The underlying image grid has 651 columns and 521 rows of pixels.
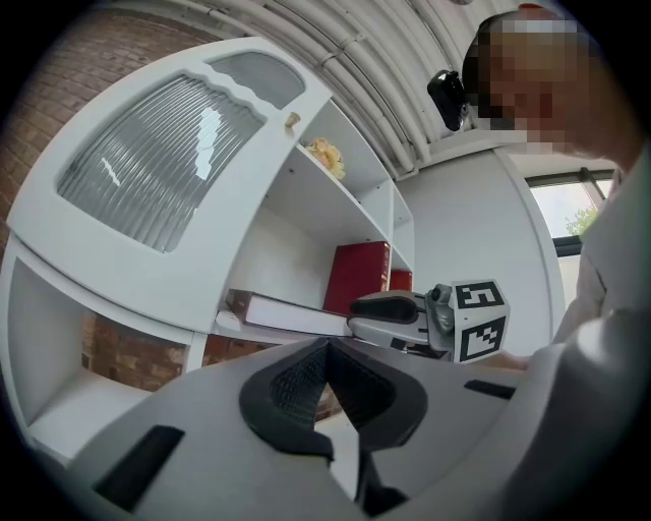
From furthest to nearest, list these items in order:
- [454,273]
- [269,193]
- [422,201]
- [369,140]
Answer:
[422,201] > [369,140] > [454,273] > [269,193]

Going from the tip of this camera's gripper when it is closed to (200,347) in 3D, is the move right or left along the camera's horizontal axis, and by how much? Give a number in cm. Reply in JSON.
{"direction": "left", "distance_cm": 14.0}

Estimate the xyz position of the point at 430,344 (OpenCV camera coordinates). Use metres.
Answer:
(0.112, 0.090, 0.135)

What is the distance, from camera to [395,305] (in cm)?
21.5

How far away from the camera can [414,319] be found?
17.4 centimetres

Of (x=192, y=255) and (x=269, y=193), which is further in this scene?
(x=269, y=193)

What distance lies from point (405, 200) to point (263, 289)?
1.349 m

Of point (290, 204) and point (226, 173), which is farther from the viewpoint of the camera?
point (290, 204)

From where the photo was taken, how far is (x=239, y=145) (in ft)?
0.523

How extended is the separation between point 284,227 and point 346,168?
0.370 m

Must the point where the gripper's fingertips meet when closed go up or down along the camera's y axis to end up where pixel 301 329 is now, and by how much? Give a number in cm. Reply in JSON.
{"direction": "down", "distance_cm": 2.2}

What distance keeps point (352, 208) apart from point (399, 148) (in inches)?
39.15

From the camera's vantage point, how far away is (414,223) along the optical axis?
43.12 inches

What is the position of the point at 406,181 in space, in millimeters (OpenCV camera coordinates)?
(782, -779, 1307)

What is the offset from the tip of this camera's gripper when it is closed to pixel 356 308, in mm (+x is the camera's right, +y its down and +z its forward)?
(37, 17, 109)

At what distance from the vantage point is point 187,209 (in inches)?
4.73

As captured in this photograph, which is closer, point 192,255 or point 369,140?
point 192,255

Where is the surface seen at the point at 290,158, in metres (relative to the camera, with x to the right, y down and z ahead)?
(-0.071, -0.205, 0.269)

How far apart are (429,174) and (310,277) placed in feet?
4.830

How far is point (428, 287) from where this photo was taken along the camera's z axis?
2.816 ft

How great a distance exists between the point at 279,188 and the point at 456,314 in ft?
1.364

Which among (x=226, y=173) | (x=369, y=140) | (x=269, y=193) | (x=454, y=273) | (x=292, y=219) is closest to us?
(x=226, y=173)

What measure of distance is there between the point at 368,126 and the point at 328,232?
1015mm

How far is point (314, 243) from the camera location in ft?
1.897

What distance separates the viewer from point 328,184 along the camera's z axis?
32.0cm

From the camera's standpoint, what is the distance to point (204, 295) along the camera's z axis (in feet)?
0.410

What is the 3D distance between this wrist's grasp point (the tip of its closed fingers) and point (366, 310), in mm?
124
